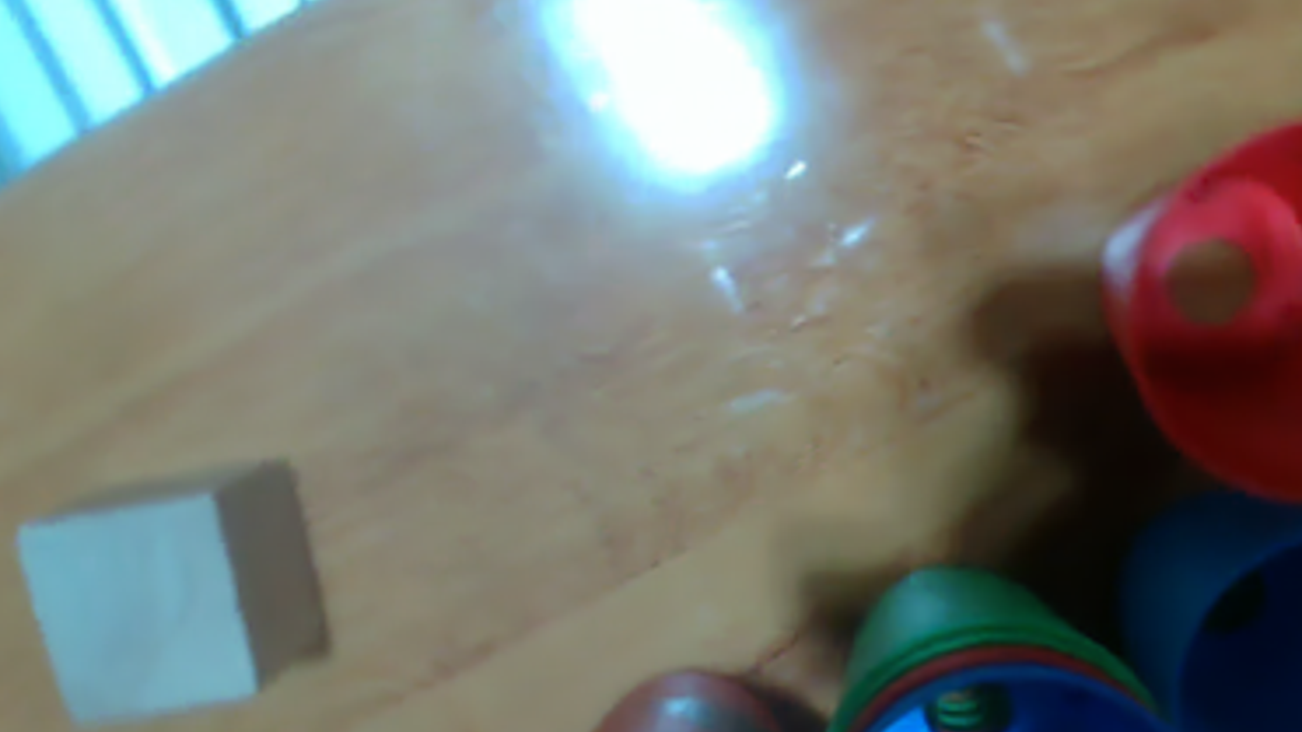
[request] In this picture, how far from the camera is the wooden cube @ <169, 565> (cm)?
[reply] 37 centimetres.
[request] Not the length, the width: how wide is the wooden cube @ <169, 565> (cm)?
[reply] 6 centimetres.
